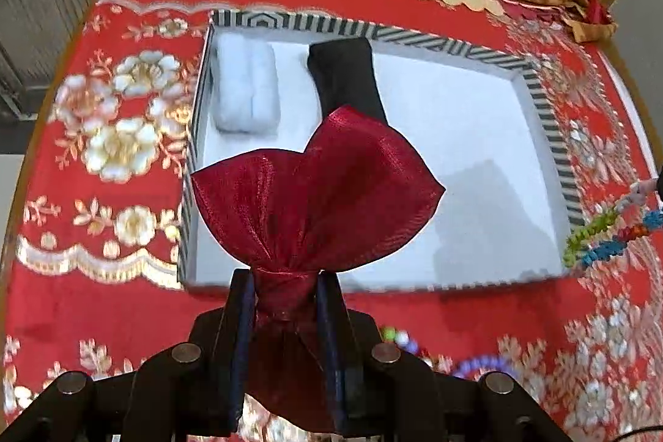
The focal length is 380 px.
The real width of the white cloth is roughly forty-eight millimetres.
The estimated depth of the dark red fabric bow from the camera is one hundred fourteen millimetres.
